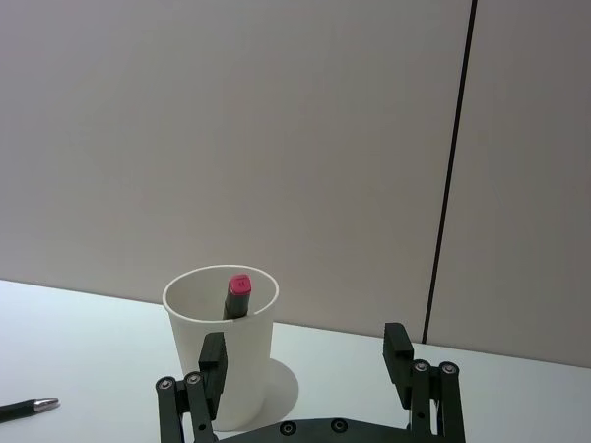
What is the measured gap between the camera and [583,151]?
321 mm

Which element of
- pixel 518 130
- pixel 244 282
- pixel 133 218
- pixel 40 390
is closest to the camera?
pixel 244 282

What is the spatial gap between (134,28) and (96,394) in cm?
35.3

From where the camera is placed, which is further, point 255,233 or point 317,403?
point 255,233

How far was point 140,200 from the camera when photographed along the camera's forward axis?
0.448 m

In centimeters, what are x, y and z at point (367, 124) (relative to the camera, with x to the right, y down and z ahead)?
(6.7, -9.0, 36.0)

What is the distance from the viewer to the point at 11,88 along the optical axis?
0.433 metres

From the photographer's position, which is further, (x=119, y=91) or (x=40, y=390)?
(x=119, y=91)

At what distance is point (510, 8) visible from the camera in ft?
0.993

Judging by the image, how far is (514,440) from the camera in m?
0.310

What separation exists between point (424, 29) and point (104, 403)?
1.411ft

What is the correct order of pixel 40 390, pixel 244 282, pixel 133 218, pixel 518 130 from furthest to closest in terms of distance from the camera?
pixel 133 218 → pixel 40 390 → pixel 518 130 → pixel 244 282

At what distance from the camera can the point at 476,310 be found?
39.2 centimetres

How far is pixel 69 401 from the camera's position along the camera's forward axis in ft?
1.142

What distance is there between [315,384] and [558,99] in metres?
0.325

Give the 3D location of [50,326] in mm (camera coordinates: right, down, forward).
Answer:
(-284, 122, 446)

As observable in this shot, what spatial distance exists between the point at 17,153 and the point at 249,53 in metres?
0.316

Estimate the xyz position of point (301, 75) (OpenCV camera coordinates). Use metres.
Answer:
(0.006, -0.135, 0.359)

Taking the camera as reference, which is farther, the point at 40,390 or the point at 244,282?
the point at 40,390

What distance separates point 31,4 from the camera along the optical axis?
394 mm

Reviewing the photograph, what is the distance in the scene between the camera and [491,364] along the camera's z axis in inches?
15.27

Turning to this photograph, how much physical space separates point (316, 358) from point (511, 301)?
0.203 meters

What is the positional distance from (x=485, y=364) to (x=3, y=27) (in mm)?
611
